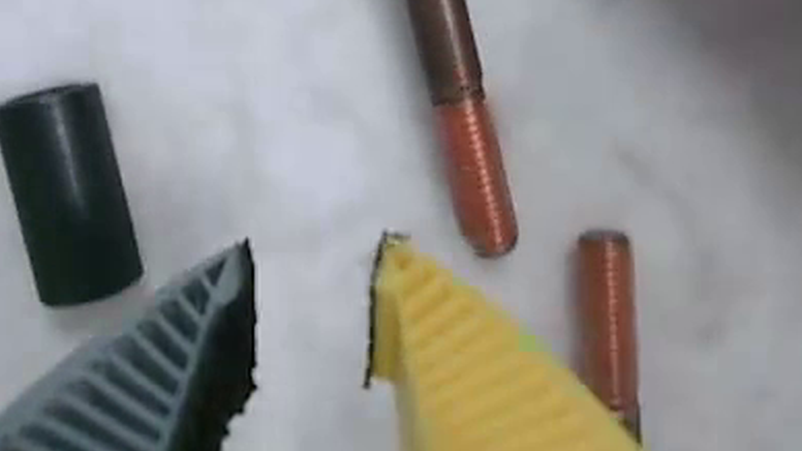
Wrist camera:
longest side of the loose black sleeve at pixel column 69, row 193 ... 36 millimetres
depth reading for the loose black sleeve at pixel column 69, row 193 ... 153 millimetres
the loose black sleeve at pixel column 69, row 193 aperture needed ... 18 millimetres
